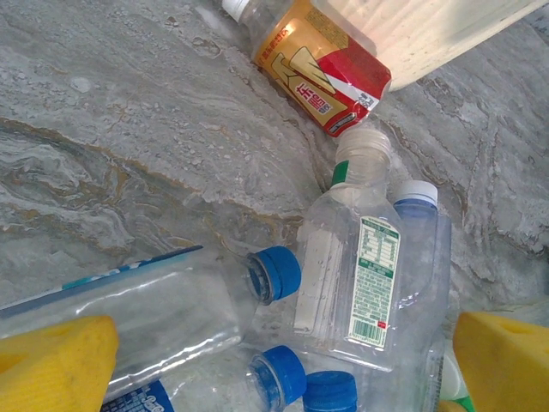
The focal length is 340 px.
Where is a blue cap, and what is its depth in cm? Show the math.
Location: (280, 265)
Endpoints: (270, 247), (290, 293)
Span in the image = sqrt((290 - 270)^2 + (293 - 247)^2) = 50 px
True span ≈ 2.9 cm
Distance = focal length * true span / span in the image = 340 * 2.9 / 50 = 19.7 cm
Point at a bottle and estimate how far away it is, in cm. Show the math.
Location: (182, 306)
Endpoints: (136, 264), (171, 369)
Span in the image = sqrt((171 - 136)^2 + (369 - 264)^2) = 111 px
True span ≈ 5.0 cm
Distance = focal length * true span / span in the image = 340 * 5.0 / 111 = 15.3 cm
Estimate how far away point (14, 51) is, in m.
0.192
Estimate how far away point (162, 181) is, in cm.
21.3
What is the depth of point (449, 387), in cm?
24.6
